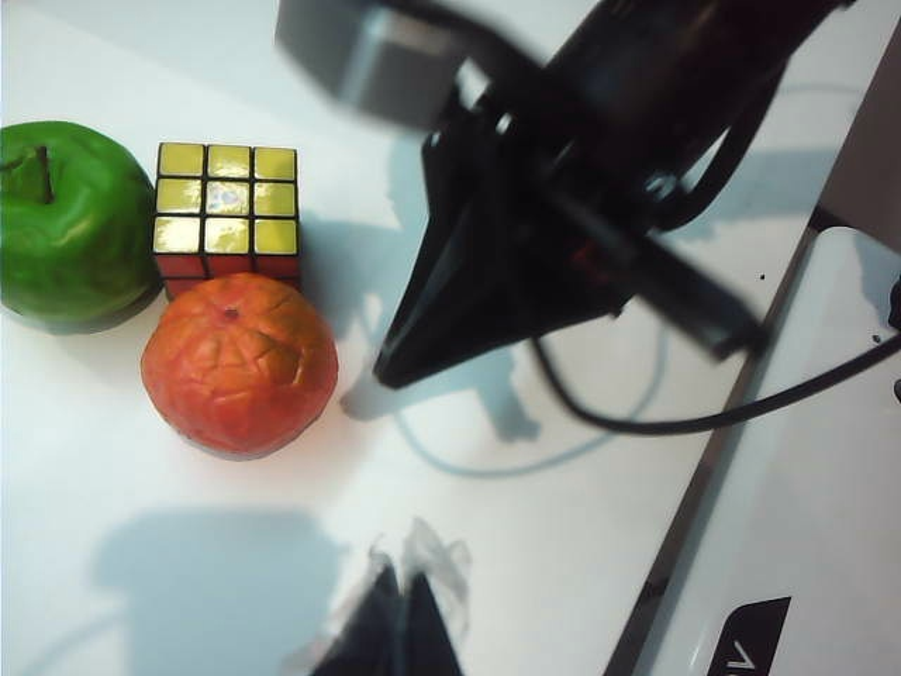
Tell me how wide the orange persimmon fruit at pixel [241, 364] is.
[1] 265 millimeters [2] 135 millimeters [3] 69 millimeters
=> [3]
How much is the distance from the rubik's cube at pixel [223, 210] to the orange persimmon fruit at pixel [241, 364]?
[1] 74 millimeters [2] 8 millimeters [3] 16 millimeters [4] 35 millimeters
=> [1]
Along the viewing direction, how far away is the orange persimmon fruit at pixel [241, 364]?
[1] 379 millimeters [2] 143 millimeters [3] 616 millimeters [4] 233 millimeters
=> [4]
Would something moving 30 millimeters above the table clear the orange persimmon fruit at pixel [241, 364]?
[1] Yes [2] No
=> [2]
